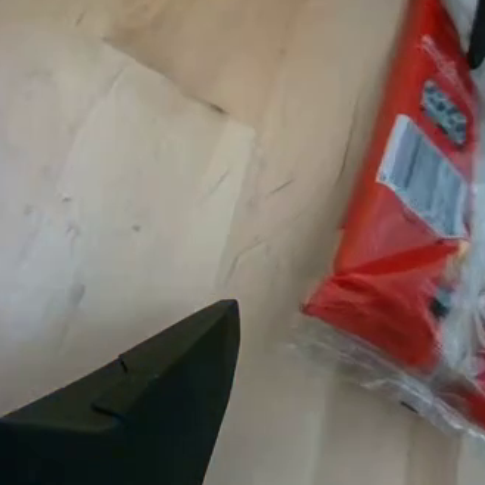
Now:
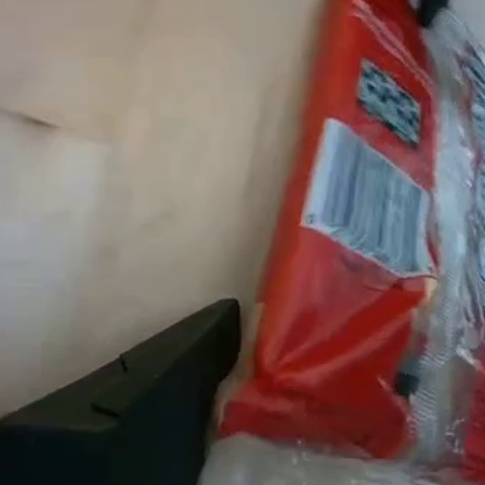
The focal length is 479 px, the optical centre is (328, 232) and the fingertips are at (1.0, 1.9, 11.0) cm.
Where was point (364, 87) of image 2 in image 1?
[426, 98]
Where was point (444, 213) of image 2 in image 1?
[478, 201]
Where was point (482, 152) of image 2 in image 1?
out of view
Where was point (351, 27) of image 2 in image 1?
[420, 55]
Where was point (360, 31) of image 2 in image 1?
[426, 59]
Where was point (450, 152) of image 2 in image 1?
out of view
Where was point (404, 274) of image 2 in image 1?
[445, 236]
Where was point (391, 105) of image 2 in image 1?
[445, 114]
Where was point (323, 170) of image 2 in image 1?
[393, 146]
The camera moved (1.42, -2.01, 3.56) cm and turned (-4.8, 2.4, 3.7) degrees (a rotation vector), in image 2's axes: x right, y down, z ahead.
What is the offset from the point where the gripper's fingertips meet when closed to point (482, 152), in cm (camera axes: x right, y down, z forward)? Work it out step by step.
In image 1: out of view, so can't triangulate
Estimated depth ≈ 16.5 cm
Right of the camera = (x - centre x) × depth / focal length = (482 - 328) × 16.5 / 479 = 5.3 cm
Down from the camera = (y - centre y) × depth / focal length = (152 - 232) × 16.5 / 479 = -2.8 cm
Offset = (right, down, depth) - fingertips = (5.3, -2.8, 16.5) - (1.0, 1.9, 11.0) = (4.3, -4.7, 5.5) cm
Between the fingers? no
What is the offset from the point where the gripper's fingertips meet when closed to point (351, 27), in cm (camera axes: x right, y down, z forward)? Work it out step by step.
In image 1: (420, 55)
Lens distortion: small
Without the rotation = (420, 55) rotated by (4.8, -2.4, -3.7) degrees = (389, 4)
Shift in x = 389 - 351 = 38 px
Pixels from centre = 389 - 328 = 61 px
Depth = (focal length × move right - pixels from centre × move ahead) / shift = (479 × 1.42 - 61 × 3.56) / 38 = (680.18 - 217.16) / 38 = 463.02 / 38 = 12.2 cm
Right of the camera = (x - centre x) × depth / focal length = (351 - 328) × 12.2 / 479 = 0.6 cm
Down from the camera = (y - centre y) × depth / focal length = (27 - 232) × 12.2 / 479 = -5.2 cm
Offset = (right, down, depth) - fingertips = (0.6, -5.2, 12.2) - (1.0, 1.9, 11.0) = (-0.4, -7.1, 1.2) cm
Between the fingers? no
